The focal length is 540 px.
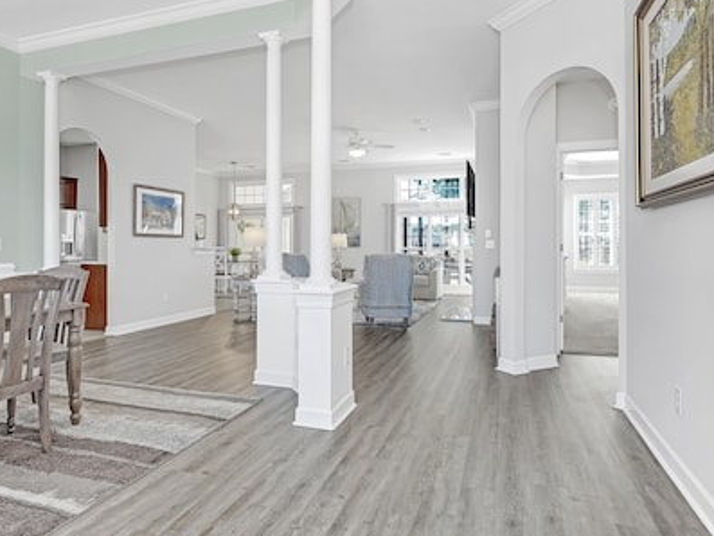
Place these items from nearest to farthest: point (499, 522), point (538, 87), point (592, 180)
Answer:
point (499, 522) < point (538, 87) < point (592, 180)

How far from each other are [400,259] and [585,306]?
3.82 m

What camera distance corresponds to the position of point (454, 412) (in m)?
3.45

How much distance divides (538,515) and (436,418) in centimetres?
117

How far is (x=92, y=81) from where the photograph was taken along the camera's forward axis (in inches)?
214

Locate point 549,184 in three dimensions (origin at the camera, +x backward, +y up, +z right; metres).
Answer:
(-4.64, 0.73, 1.64)

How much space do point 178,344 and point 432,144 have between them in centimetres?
629

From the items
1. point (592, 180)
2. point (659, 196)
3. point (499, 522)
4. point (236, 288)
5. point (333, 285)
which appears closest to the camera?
point (499, 522)

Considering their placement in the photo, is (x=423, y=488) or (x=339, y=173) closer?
(x=423, y=488)

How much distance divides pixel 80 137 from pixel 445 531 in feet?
20.8

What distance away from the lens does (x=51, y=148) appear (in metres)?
4.89

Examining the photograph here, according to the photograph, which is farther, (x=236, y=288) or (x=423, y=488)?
(x=236, y=288)

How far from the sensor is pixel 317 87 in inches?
128

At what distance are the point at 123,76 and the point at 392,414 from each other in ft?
14.8

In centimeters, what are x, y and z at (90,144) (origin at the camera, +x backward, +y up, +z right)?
(-707, 169, -365)

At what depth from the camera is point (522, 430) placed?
3144 mm

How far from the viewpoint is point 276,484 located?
2432 mm

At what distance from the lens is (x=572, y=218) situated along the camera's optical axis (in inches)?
456

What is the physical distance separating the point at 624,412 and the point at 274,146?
296cm

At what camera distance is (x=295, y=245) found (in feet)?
41.7

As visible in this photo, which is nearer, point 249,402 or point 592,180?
point 249,402

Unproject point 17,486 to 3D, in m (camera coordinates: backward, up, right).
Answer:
(-2.33, -0.94, -1.47)

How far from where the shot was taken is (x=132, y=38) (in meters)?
4.35
